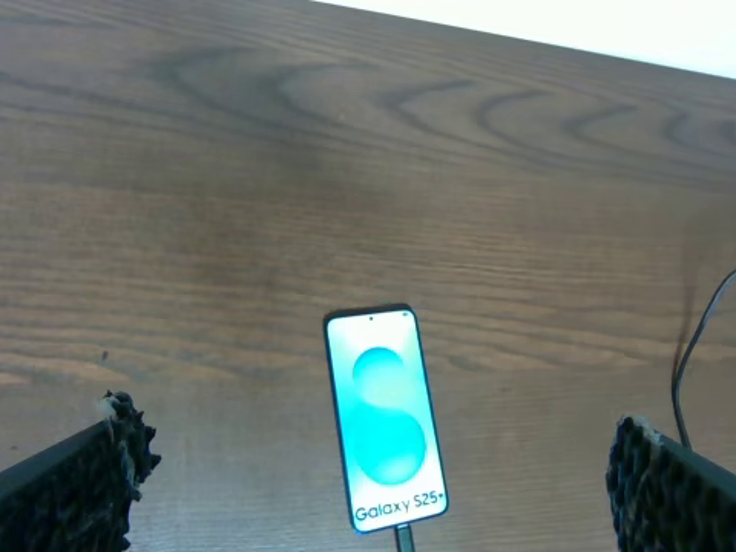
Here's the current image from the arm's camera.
Q: how far forward must the claw go to be level with the phone at x=381, y=388
Give it in m.
A: 0.233
